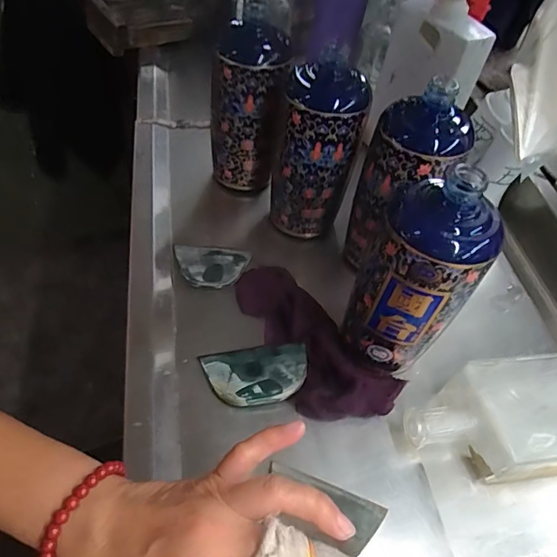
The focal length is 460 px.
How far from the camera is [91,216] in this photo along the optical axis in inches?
59.15

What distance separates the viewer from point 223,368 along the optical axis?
403mm

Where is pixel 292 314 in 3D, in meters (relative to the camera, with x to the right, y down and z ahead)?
(0.012, 0.035, 0.436)

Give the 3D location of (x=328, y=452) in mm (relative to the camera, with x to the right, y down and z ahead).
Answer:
(41, 143, 371)

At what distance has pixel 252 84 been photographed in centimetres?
47.2

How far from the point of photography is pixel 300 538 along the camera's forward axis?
0.734 ft

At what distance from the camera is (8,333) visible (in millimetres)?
1114

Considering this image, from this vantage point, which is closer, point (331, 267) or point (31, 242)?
point (331, 267)

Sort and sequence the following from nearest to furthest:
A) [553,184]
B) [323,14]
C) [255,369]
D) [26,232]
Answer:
[255,369], [553,184], [323,14], [26,232]

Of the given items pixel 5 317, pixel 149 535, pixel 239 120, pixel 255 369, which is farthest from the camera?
pixel 5 317

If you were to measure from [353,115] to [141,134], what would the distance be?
0.335m

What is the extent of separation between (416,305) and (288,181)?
0.204 m

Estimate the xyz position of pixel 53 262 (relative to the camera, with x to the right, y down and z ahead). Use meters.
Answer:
(-0.573, -0.039, 1.162)

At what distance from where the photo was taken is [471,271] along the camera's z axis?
0.319 m

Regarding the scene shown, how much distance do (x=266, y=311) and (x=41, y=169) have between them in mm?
1221

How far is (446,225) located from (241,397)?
0.673 feet

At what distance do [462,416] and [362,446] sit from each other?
0.083 m

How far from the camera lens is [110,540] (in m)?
0.219

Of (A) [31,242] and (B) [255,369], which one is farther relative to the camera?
(A) [31,242]

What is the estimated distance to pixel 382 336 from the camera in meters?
0.380

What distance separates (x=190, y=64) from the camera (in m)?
0.793

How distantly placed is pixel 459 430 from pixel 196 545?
24.5 centimetres
